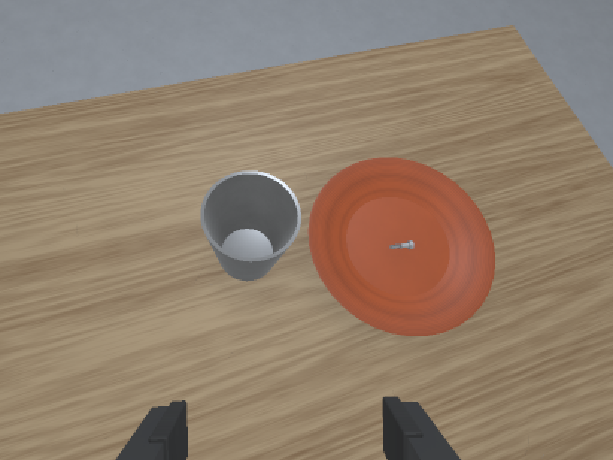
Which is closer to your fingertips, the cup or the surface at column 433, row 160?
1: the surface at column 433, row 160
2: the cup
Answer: 2: the cup
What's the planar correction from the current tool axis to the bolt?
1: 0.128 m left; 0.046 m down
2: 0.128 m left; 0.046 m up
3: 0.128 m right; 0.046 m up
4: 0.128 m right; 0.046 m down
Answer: 3: 0.128 m right; 0.046 m up
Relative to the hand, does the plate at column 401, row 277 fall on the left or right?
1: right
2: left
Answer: 1: right
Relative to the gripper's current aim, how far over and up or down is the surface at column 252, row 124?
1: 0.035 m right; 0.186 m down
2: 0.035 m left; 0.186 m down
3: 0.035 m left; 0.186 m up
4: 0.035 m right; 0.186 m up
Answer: 3: 0.035 m left; 0.186 m up
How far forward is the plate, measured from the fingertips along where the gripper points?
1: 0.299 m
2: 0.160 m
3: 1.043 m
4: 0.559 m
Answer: 1: 0.299 m
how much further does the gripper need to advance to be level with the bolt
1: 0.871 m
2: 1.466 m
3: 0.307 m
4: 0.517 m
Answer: 3: 0.307 m
